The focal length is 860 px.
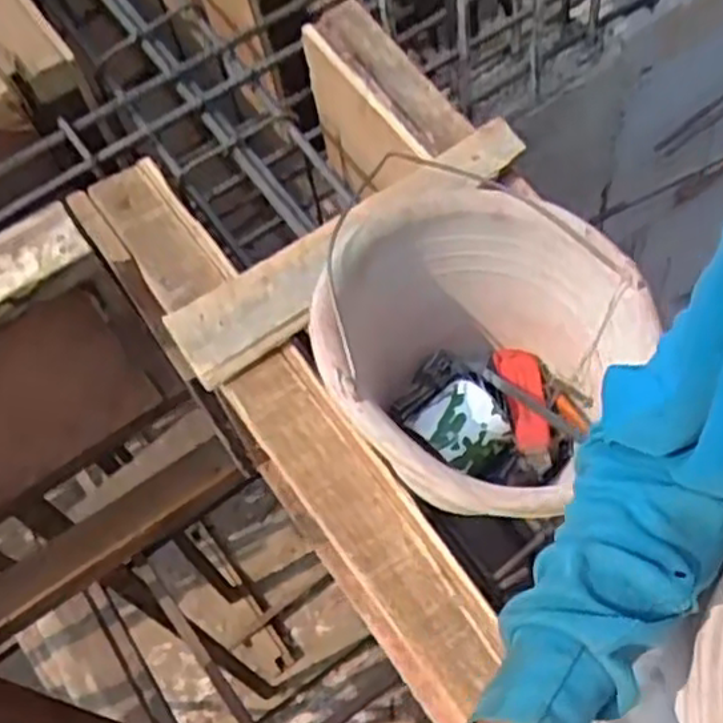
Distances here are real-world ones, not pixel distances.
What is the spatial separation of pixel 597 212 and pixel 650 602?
126.2 cm

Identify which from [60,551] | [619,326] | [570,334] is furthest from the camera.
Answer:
[60,551]

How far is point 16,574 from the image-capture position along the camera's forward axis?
3.965 ft

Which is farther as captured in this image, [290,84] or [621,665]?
[290,84]

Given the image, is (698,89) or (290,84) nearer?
(290,84)

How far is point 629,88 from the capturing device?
145.3cm

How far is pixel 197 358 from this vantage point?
2.545 ft

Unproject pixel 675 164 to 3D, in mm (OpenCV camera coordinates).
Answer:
(552, -334, 1536)

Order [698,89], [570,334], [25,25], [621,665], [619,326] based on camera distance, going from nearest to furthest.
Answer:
1. [621,665]
2. [619,326]
3. [570,334]
4. [25,25]
5. [698,89]

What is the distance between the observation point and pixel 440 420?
26.94 inches

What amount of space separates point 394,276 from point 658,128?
991mm

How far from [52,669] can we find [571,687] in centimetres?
214.3

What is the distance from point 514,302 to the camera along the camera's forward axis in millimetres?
747

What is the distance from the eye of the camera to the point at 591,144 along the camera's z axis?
147.3 centimetres

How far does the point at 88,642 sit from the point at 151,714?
0.284 meters

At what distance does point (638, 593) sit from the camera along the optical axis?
398 mm

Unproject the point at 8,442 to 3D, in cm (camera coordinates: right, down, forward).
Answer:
(-40.3, 10.2, 103.8)

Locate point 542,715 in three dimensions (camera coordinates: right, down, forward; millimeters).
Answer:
(80, 157, 356)

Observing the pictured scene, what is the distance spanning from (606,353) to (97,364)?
23.54 inches

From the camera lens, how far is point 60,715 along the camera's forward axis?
3.880ft

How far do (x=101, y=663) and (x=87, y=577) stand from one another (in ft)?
3.935

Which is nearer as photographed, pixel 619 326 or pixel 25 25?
pixel 619 326

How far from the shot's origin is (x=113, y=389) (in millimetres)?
1059
